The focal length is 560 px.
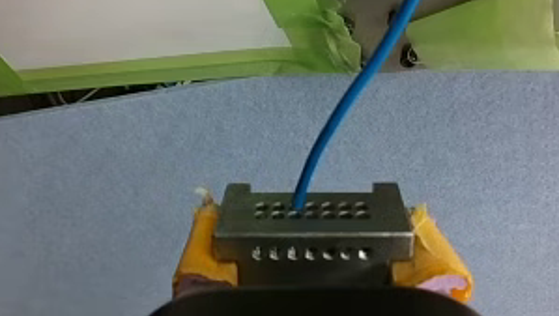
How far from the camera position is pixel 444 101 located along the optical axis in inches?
15.42

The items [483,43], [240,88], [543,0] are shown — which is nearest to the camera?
[543,0]

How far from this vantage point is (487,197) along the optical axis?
0.447 m

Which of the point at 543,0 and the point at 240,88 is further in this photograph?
the point at 240,88

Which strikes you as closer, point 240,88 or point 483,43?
point 483,43

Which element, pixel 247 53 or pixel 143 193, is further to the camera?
pixel 143 193

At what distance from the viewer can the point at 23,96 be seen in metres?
0.487

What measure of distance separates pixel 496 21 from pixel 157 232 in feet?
1.166

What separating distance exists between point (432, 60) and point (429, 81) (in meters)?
0.054

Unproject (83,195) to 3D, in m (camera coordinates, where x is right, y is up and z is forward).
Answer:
(-0.174, -0.033, 0.509)

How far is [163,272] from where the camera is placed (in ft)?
1.844

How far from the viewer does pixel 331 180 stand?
1.518ft

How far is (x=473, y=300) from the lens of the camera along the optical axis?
53.6 cm

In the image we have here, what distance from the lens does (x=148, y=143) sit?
46.1cm

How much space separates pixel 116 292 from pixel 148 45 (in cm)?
30.4

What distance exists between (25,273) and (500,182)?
0.472m

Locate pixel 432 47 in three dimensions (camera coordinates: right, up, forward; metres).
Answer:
(0.088, 0.063, 0.318)

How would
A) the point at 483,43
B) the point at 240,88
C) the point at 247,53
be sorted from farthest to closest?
the point at 240,88, the point at 247,53, the point at 483,43

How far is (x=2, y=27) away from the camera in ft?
1.388

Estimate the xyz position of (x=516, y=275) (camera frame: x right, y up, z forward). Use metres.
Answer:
(0.213, -0.106, 0.501)

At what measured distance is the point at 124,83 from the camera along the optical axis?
0.442 meters

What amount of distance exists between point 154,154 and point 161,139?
0.018 metres

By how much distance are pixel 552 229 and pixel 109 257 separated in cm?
40.5
